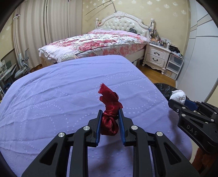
Range to pixel (78,67)?
[1] 645 mm [2] 304 mm [3] 1366 mm

[2]

Does the red satin rag @ (110,109) or the floral bed @ (95,42) sit farther from the camera?
[1] the floral bed [2] the red satin rag

[1]

Measure the straight-line distance from the lavender quilted cover @ (68,95) to pixel (150,43).
[1] 1808 mm [2] 3005 mm

[1]

What's the depth to the white nightstand @ (156,55)?
[1] 987 mm [2] 1396 mm

[2]

Which object has the greater depth, pixel (43,61) or the lavender quilted cover @ (68,95)?
[1] pixel (43,61) [2] the lavender quilted cover @ (68,95)

[1]

Distance from camera to pixel (64,115): does it exceed 400 mm?
[1] Yes [2] No

[2]

How far apart, point to point, are the red satin rag @ (110,109) and the floral bed @ (95,42)?
[1] 1504 mm [2] 2956 mm [3] 766 mm

[3]

Give an estimate of the distance between pixel (43,61) and the white nightstand @ (156,55).
[1] 1438 mm [2] 2441 mm [3] 7037 mm [4] 4145 mm

[2]

